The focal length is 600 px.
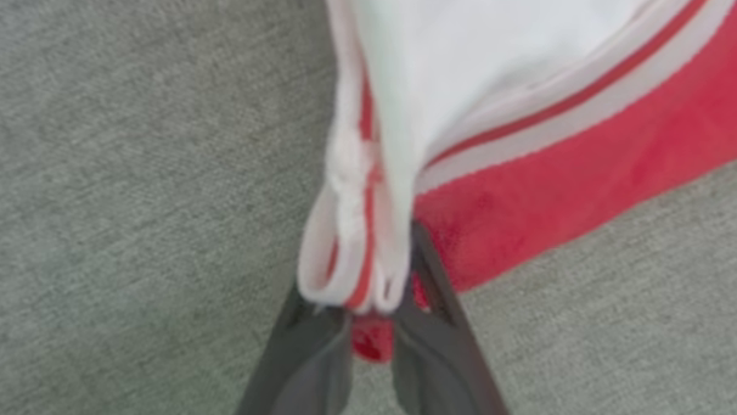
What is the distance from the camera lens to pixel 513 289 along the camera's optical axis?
12.1 cm

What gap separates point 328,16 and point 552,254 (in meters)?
0.064

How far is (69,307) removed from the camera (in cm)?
10.7

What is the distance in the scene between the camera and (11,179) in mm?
101

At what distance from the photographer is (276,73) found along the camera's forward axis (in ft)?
0.345

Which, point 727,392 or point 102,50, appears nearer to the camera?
point 102,50

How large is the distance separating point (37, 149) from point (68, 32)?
0.069 ft

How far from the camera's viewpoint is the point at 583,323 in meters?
0.124

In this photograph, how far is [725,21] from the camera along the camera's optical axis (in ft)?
0.384

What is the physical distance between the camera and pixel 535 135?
0.116m

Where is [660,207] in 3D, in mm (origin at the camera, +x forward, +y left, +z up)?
(125, -61, 0)

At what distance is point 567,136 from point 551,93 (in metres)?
0.010

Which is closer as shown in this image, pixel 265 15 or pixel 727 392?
pixel 265 15

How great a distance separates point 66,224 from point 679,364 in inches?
5.01

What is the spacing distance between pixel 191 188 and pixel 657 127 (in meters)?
0.092

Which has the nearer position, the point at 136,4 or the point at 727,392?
the point at 136,4

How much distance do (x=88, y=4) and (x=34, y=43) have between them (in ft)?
0.037

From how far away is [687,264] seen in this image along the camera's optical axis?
0.127 metres

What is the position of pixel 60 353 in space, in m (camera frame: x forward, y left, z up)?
(0.108, 0.057, -0.027)

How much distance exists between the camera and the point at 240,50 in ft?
0.340

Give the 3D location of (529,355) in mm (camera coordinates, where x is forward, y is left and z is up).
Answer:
(123, -33, -30)
